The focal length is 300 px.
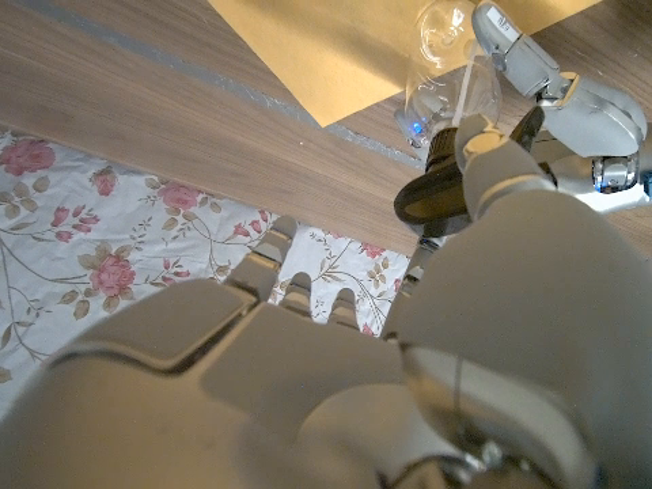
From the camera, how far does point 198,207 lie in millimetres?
593

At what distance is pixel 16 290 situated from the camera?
1.636 ft

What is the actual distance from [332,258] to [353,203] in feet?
0.47

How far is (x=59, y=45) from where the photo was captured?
1.253 ft

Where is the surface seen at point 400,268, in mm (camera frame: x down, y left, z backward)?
(49, -169, -658)

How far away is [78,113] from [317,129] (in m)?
0.33

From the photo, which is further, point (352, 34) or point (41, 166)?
point (41, 166)

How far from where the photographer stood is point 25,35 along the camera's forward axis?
381 millimetres

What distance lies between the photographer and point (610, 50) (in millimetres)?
232

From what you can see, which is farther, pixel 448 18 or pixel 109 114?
pixel 109 114

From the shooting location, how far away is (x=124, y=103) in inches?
17.21

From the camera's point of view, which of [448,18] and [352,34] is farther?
[352,34]

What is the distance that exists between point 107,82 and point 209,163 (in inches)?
5.49

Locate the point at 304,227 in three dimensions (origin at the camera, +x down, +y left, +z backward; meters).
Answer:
(-0.031, 0.037, -0.628)

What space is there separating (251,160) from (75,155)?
0.994 ft

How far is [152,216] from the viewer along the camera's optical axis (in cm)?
57.1

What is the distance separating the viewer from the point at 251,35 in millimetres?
310
